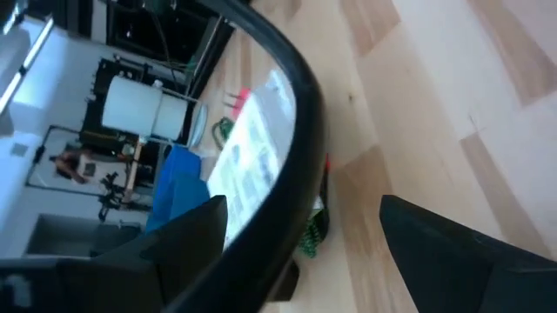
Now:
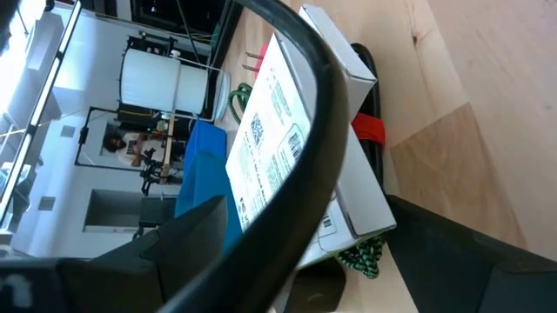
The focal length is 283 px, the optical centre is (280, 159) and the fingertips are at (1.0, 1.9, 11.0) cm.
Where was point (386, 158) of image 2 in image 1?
[330, 179]
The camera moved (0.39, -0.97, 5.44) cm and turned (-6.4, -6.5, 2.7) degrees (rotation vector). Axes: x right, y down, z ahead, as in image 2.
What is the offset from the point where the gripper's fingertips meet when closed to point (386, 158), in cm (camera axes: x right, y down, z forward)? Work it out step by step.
In image 1: (330, 179)
Lens distortion: small
Corrected for the turn = (330, 179) rotated by (6.4, 6.5, -2.7) degrees = (364, 144)
Shift in x = 364 - 386 = -22 px
Pixels from centre = 364 - 280 = 84 px
Depth = (focal length × move right - pixels from centre × move ahead) / shift = (283 × 0.39 - 84 × 5.44) / (-22) = (110.37 - 456.96) / (-22) = -346.59 / (-22) = 15.8 cm
Right of the camera = (x - centre x) × depth / focal length = (386 - 280) × 15.8 / 283 = 5.9 cm
Down from the camera = (y - centre y) × depth / focal length = (158 - 159) × 15.8 / 283 = -0.1 cm
Offset = (right, down, depth) - fingertips = (5.9, -0.1, 15.8) - (1.0, 1.9, 11.0) = (4.9, -2.0, 4.8) cm
Between the fingers? no
